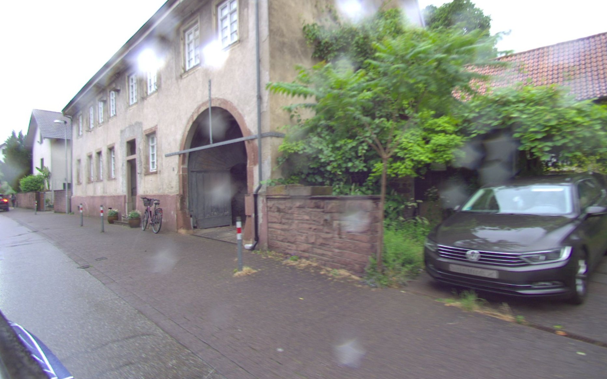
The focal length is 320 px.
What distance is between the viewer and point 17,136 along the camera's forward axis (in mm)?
35078

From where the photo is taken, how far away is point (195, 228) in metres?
10.9

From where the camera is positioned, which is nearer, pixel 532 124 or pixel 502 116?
pixel 532 124

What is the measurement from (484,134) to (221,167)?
25.8 feet

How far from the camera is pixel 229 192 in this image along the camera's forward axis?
36.6ft

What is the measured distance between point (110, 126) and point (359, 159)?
45.7 ft

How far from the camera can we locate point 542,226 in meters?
6.42

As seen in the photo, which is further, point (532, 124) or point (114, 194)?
point (114, 194)

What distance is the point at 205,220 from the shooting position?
1087cm

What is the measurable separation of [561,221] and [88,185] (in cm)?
2156

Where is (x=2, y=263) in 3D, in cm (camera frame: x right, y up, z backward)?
(-636, -153, -675)

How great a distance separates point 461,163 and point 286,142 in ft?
15.4

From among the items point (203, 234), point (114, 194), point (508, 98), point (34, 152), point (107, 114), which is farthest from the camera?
point (34, 152)

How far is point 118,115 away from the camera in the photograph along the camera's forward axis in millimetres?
14965

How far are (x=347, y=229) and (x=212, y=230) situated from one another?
6361 mm

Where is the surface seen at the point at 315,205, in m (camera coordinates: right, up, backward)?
(0.21, -0.28, -5.93)

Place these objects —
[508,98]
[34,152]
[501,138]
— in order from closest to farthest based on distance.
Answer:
[508,98] → [501,138] → [34,152]

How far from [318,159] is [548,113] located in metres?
4.46

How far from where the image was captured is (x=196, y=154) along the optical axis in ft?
35.4

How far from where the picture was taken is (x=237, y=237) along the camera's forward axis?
30.7ft

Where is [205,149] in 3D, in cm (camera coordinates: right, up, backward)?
(-332, 132, -1091)

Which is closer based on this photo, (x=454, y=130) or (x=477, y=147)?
(x=454, y=130)

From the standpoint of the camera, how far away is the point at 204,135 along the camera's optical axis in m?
11.3
